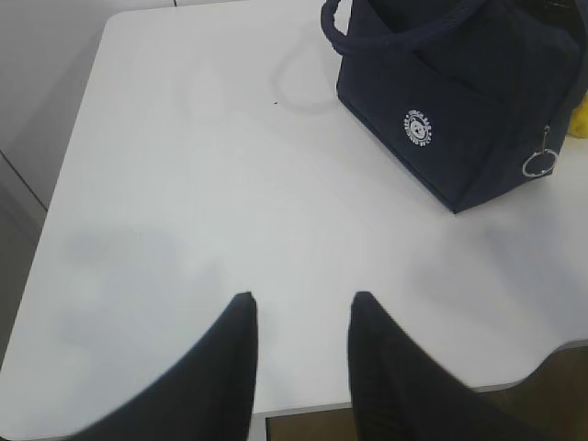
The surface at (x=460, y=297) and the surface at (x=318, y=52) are 0.360 m apart.
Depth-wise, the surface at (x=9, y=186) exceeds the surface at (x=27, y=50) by 0.194 m.
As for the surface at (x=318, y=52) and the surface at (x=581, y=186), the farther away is the surface at (x=318, y=52).
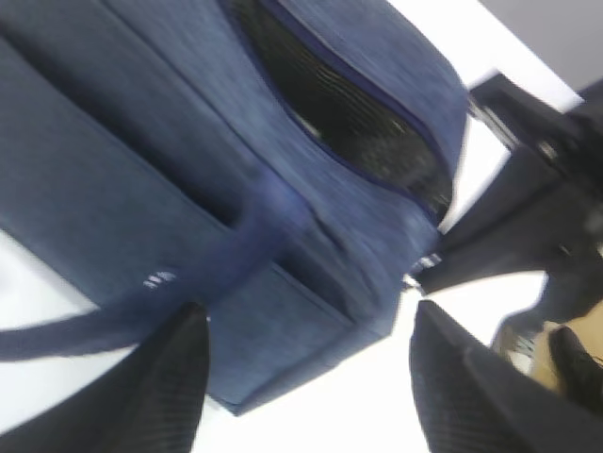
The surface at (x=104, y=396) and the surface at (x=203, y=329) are 0.036 m apart.
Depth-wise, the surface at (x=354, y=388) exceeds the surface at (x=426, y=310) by 0.189 m.
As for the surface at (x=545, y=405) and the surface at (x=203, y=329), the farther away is the surface at (x=203, y=329).
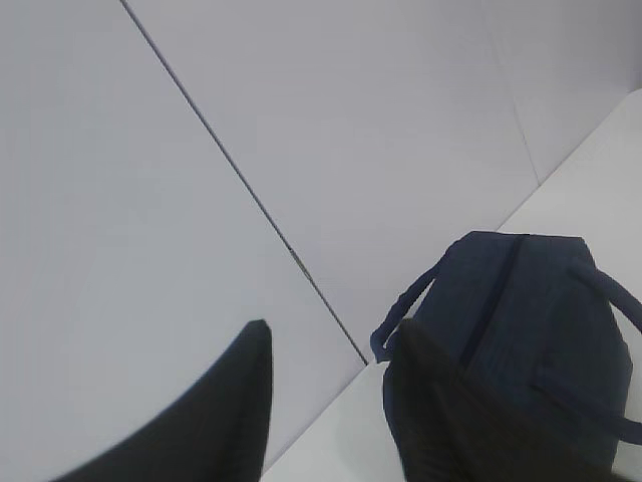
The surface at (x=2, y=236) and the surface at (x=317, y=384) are 0.392 m apart.
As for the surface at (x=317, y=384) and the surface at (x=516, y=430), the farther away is the surface at (x=317, y=384).
